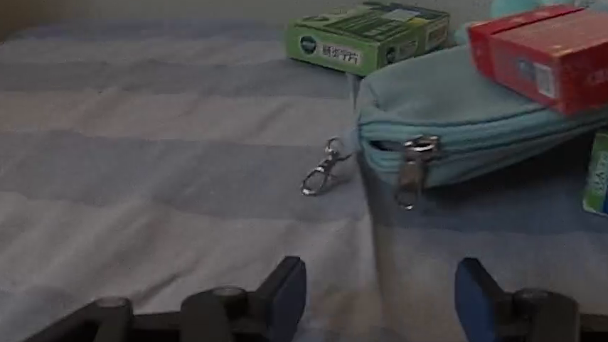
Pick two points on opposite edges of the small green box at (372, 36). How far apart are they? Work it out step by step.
Actual size ≈ 13.6 cm
Opposite edges: (291, 57), (448, 17)
Apparent size = sqrt((448 - 291)^2 + (57 - 17)^2) = 162 px
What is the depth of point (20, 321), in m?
0.174
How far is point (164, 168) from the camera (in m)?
0.289
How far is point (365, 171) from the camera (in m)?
0.283
